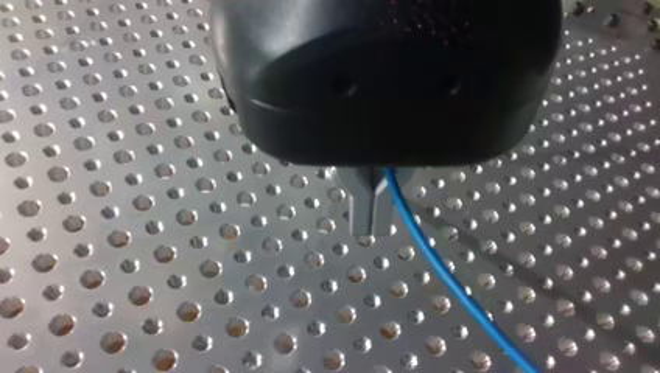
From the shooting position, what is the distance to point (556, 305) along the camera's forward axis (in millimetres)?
225

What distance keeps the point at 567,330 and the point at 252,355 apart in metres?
0.143

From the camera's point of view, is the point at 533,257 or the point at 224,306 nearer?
the point at 224,306

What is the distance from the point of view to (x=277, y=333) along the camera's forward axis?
0.191 meters

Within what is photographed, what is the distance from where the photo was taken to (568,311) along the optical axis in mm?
224

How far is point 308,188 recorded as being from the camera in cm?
23.6

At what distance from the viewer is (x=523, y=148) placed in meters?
0.284

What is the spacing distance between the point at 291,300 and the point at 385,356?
0.045 metres

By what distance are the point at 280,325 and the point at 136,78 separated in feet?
0.515

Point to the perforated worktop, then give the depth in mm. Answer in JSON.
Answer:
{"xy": [156, 257], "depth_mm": 199}

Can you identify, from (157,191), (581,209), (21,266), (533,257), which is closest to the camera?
(21,266)

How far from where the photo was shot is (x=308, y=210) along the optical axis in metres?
0.228

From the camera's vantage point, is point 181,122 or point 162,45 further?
point 162,45

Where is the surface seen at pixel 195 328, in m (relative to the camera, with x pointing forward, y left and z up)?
(0.185, 0.055, -0.050)

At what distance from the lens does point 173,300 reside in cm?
19.0

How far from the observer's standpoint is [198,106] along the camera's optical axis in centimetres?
25.2

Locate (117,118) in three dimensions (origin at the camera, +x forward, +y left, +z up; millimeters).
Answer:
(237, 109, 41)

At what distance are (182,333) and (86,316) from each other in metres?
0.036
